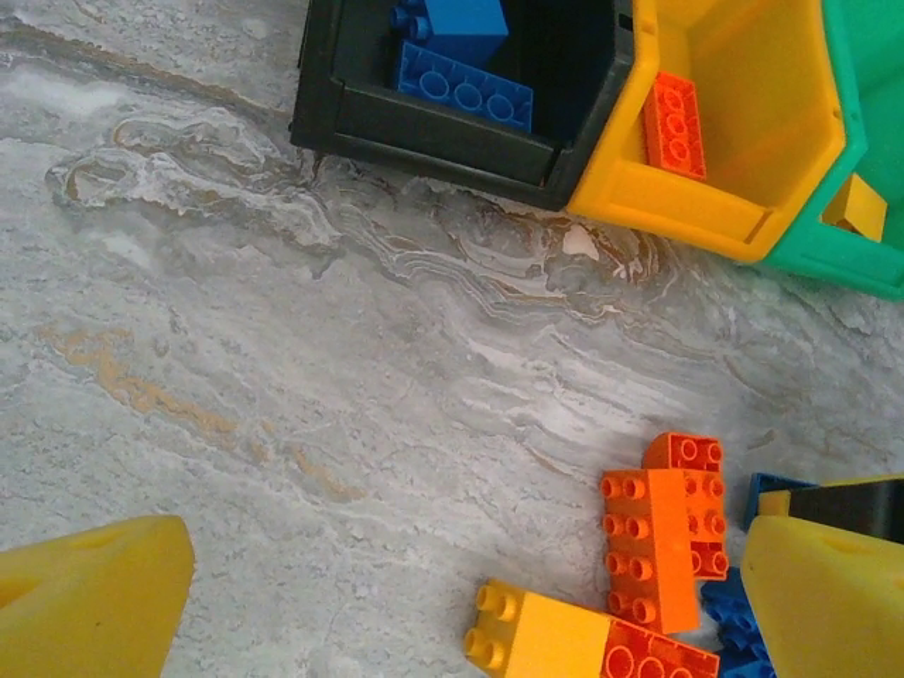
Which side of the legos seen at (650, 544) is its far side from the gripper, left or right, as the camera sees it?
right
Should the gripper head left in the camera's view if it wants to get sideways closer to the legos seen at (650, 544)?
no
